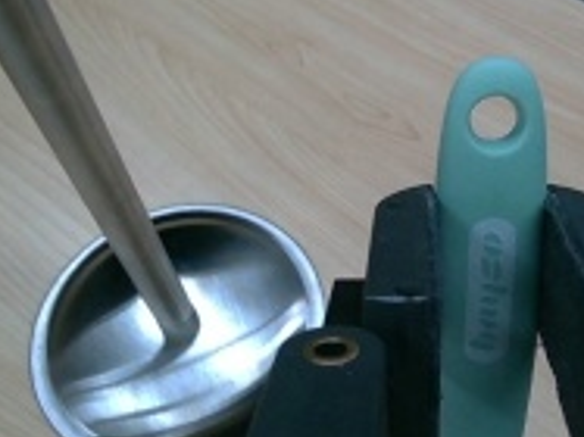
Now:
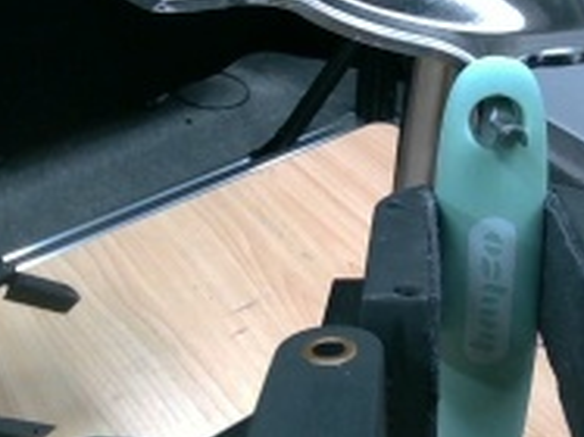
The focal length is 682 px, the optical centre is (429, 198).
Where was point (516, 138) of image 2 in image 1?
moved
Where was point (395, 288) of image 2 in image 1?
on the gripper
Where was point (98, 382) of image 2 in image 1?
out of view
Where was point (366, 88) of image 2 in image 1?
out of view
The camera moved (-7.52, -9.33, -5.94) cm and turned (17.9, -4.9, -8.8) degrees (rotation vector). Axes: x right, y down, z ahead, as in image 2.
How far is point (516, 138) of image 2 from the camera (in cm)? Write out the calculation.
In image 1: it moved, so can't triangulate
Depth by eye ~ 9.4 cm
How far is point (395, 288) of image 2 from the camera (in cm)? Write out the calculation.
In image 1: it moves with the camera, so can't triangulate
Depth by eye ~ 7.7 cm
